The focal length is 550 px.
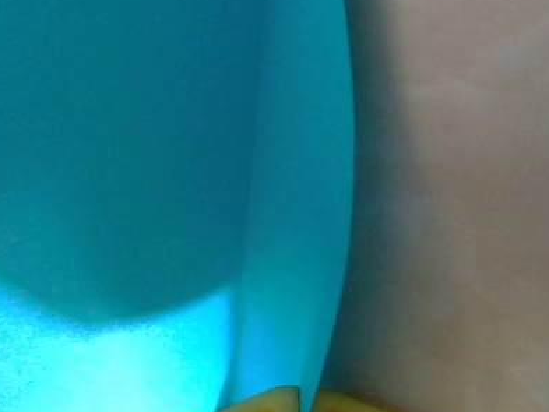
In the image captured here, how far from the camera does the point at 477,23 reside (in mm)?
61

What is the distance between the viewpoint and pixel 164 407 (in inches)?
4.43

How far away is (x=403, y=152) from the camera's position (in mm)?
72

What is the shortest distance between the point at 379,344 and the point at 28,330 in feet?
0.222

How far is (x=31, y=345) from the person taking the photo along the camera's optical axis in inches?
4.25

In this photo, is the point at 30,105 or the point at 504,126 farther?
the point at 30,105

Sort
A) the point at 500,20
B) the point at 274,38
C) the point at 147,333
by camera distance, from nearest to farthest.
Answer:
the point at 500,20 < the point at 274,38 < the point at 147,333

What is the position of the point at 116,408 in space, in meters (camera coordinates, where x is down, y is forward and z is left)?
(0.041, 0.113, 0.032)

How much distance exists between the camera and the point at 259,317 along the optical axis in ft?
0.320

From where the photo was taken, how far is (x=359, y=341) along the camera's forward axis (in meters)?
0.085

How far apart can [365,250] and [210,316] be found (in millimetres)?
38

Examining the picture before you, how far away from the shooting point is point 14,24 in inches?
3.52

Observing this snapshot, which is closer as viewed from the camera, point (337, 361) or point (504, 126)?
point (504, 126)

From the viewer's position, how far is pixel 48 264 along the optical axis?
0.333ft

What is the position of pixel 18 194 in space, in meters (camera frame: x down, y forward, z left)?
(-0.002, 0.097, 0.045)

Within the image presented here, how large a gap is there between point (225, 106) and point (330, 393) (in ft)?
0.161

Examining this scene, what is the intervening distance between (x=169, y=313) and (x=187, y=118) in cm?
3.7

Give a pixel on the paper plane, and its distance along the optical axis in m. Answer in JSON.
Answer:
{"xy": [90, 134], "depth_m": 0.094}
